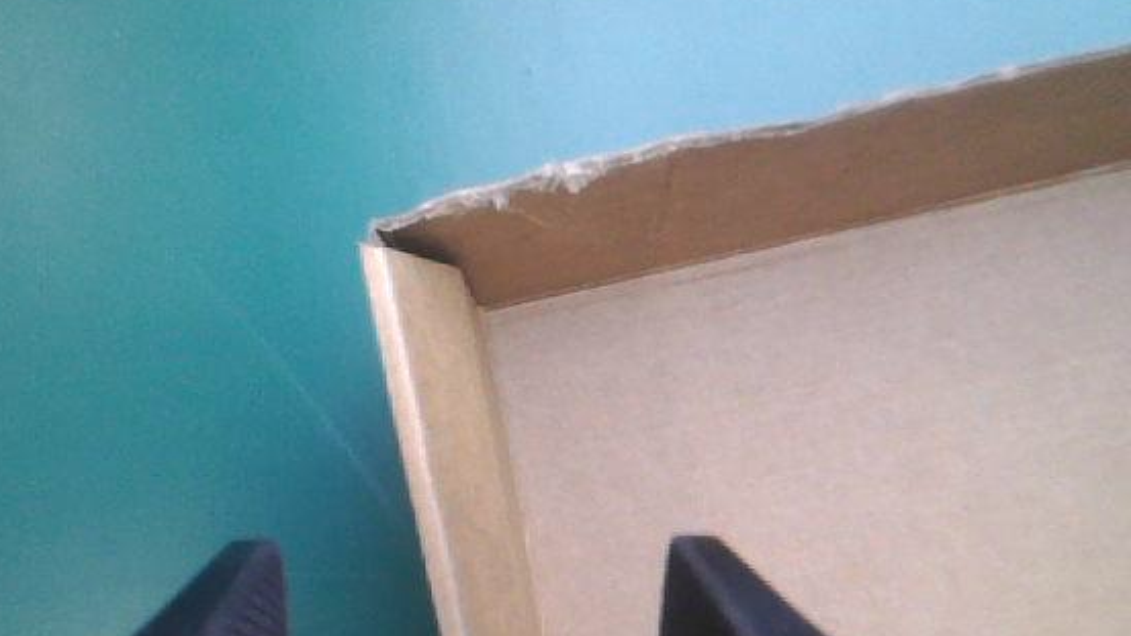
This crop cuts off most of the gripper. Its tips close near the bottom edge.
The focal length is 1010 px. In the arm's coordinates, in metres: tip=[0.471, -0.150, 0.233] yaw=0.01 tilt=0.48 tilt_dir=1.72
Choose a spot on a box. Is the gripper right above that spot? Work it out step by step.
Box: at (829, 344)
Spot straight below the gripper: (515, 522)
Gap right in the image ≈ 0.083 m
Gap up in the image ≈ 0.045 m
Image right, in the arm's axes = (cos(yaw), sin(yaw)) = (cos(0.01), sin(0.01)) = (1.000, 0.010)
Image up, in the arm's axes = (-sin(yaw), cos(yaw)) = (-0.010, 1.000)
Move = gap right · image right + gap up · image up = 0.083 · (1.000, 0.010) + 0.045 · (-0.010, 1.000) = (0.083, 0.046) m
New position = tip + move = (0.471, -0.150) + (0.083, 0.046) = (0.554, -0.104) m
Length of the move = √(0.083² + 0.046²) = 0.095 m
Lined up (within 0.02 m)? 0.095 ≥ 0.02, so no
